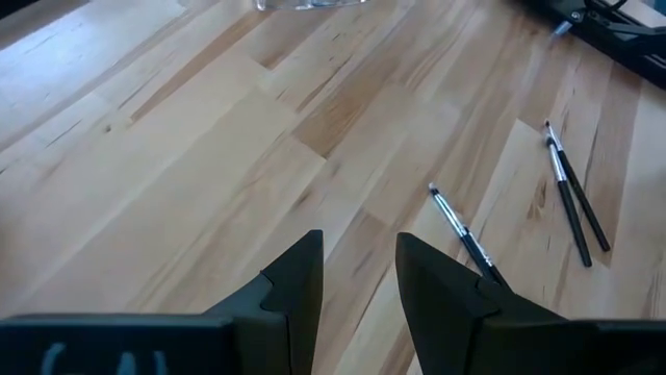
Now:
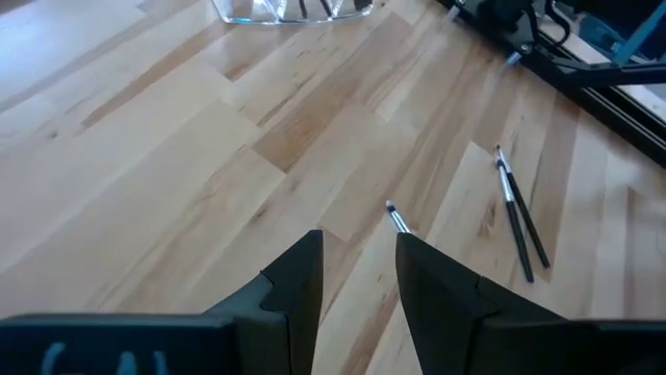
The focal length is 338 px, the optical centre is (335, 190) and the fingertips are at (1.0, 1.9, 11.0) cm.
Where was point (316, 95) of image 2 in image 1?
[354, 78]
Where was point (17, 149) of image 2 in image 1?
[76, 145]
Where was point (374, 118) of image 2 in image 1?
[413, 99]
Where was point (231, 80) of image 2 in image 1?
[268, 68]
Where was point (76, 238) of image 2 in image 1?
[130, 226]
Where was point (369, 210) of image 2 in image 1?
[412, 193]
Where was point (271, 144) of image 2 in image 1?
[309, 130]
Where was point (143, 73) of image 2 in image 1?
[185, 66]
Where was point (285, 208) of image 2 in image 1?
[327, 193]
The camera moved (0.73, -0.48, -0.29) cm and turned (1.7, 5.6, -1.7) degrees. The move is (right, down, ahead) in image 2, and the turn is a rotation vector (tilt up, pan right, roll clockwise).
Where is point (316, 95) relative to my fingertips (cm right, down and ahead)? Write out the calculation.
In image 1: (354, 78)
Lens distortion: small
Without the rotation = (354, 78) rotated by (-1.7, -5.6, 1.7) degrees = (324, 89)
Disparity in x = 324 − 316 = 8 px, too small to triangulate
Depth by eye ≈ 33.3 cm
Right of the camera = (x − centre x) × depth / focal length = (316 − 335) × 33.3 / 338 = -1.9 cm
Down from the camera = (y − centre y) × depth / focal length = (95 − 190) × 33.3 / 338 = -9.4 cm
Offset = (right, down, depth) − fingertips = (-1.9, -9.4, 33.3) − (1.0, 1.9, 11.0) = (-2.9, -11.3, 22.3) cm
Between the fingers? no
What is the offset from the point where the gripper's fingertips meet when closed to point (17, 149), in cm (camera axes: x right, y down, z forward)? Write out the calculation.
In image 1: (76, 145)
Lens distortion: small
Without the rotation = (76, 145) rotated by (-1.7, -5.6, 1.7) degrees = (22, 143)
Disparity in y = 143 − 149 = -6 px, too small to triangulate
Depth by eye ≈ 22.6 cm
Right of the camera ≈ -21.5 cm
Down from the camera ≈ -2.8 cm
Offset = (right, down, depth) − fingertips = (-21.5, -2.8, 22.6) − (1.0, 1.9, 11.0) = (-22.5, -4.7, 11.6) cm
Between the fingers? no
